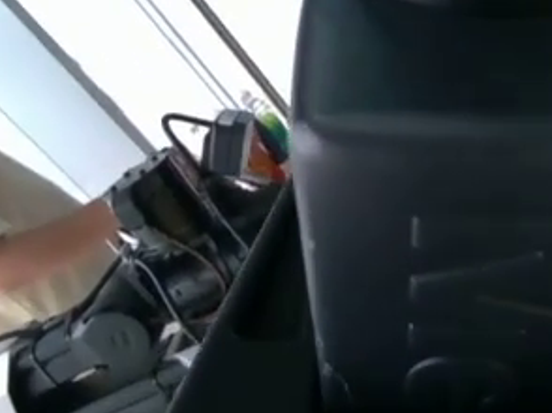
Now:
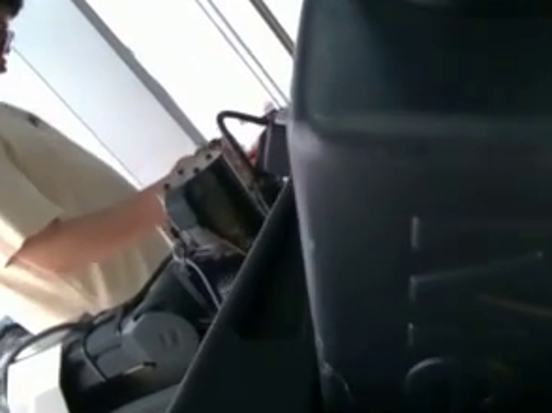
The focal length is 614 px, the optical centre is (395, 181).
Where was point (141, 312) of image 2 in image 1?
[91, 315]
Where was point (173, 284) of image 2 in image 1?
[123, 286]
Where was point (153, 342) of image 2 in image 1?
[103, 344]
